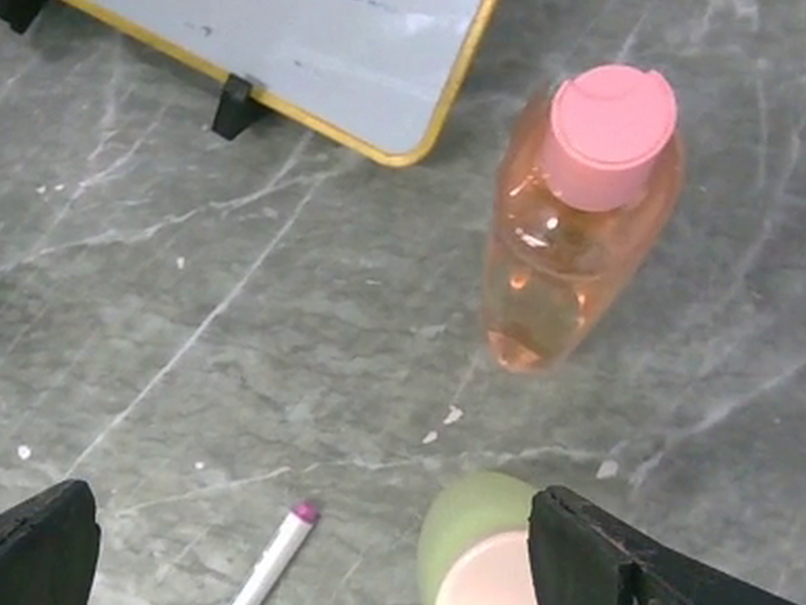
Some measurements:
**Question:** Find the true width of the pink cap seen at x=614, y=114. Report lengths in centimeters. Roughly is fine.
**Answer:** About 3 cm.

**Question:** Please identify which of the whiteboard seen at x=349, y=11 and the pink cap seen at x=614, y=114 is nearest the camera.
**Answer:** That's the pink cap.

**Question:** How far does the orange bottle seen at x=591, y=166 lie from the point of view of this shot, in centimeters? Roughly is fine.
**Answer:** 21 cm or so.

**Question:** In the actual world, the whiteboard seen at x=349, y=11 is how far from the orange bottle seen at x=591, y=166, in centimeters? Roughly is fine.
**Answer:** About 22 cm, straight-line.

